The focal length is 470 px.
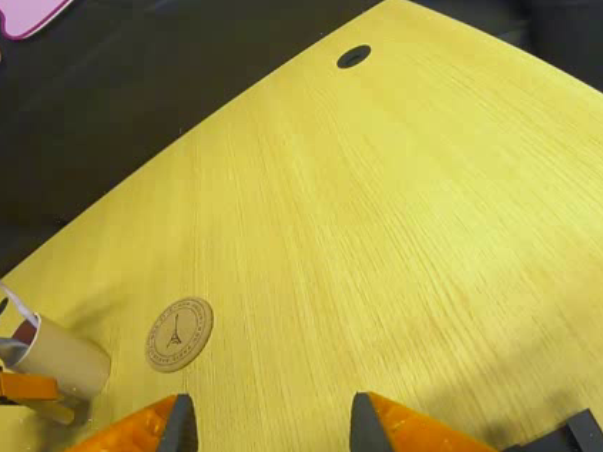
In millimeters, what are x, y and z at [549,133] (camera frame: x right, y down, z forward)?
(188, -75, 299)

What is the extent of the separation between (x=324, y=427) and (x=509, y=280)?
0.151 m

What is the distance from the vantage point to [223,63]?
666 millimetres

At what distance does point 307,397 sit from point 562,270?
0.602ft

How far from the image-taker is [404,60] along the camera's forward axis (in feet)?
1.609

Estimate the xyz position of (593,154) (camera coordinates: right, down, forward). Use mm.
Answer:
(202, -51, 262)

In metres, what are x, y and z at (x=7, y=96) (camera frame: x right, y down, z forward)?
(-0.460, -0.231, 0.582)

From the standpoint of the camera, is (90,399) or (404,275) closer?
(404,275)

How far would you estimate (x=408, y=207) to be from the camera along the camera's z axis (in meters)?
0.346

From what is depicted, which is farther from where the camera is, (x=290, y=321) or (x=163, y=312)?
(x=163, y=312)

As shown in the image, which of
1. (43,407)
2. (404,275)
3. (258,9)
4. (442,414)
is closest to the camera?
(442,414)

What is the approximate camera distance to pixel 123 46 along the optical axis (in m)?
0.593

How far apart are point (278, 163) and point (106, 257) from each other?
31.2cm

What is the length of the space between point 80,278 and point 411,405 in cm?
55.0

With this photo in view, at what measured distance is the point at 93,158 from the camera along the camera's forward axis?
721 millimetres

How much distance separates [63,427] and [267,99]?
0.564 m

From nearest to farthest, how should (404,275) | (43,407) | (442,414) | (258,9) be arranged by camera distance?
(442,414) < (404,275) < (43,407) < (258,9)

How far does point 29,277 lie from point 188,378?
1.929 feet

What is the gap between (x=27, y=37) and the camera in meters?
0.529

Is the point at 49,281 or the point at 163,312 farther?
the point at 49,281

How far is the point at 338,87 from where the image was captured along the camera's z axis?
537mm

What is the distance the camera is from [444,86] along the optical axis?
413 mm

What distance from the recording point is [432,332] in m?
0.263
